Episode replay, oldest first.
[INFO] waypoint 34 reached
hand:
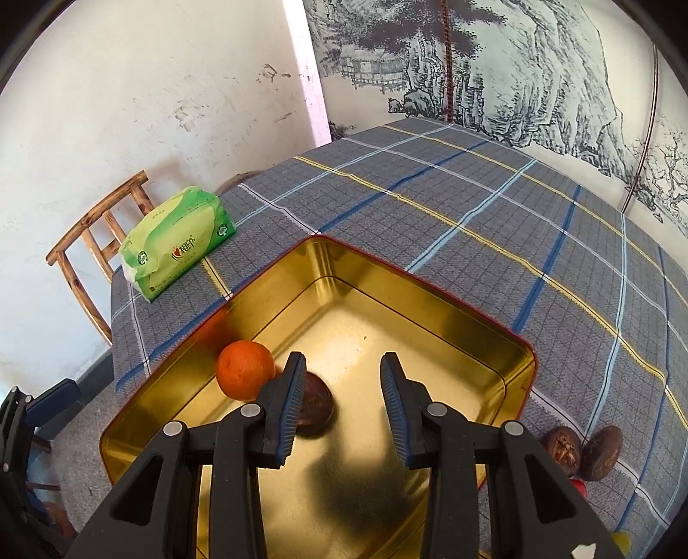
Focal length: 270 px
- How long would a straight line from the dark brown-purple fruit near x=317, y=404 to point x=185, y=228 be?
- 222 millimetres
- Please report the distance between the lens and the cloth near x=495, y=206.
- 270 millimetres
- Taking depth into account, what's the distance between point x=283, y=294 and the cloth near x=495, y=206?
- 262 millimetres
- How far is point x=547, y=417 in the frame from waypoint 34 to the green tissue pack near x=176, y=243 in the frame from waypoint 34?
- 359 millimetres
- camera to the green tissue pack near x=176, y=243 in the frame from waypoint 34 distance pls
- 234 millimetres
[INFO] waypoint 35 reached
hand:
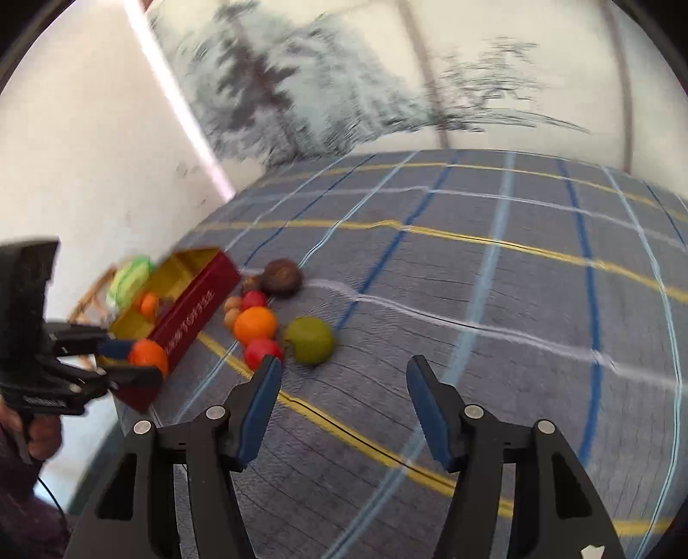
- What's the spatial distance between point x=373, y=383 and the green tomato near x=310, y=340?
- 54 millimetres
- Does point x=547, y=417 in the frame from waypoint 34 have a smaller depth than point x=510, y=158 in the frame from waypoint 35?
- yes
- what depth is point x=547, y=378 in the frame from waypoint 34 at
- 143 millimetres
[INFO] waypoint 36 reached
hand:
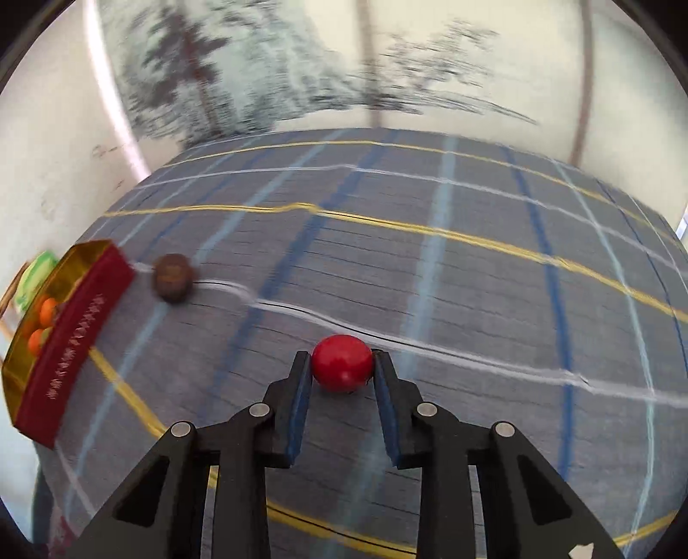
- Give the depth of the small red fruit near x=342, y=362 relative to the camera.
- 110 millimetres
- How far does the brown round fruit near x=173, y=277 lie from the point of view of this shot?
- 180 millimetres
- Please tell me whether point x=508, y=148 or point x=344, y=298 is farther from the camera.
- point x=508, y=148
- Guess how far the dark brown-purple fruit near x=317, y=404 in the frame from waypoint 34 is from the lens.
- 141 millimetres
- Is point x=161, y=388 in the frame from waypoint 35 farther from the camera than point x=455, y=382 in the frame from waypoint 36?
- yes
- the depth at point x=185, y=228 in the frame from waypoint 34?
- 238 millimetres
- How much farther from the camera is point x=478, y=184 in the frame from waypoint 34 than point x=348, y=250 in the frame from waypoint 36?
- 97 millimetres
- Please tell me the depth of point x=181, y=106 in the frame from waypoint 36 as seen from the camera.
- 579 millimetres
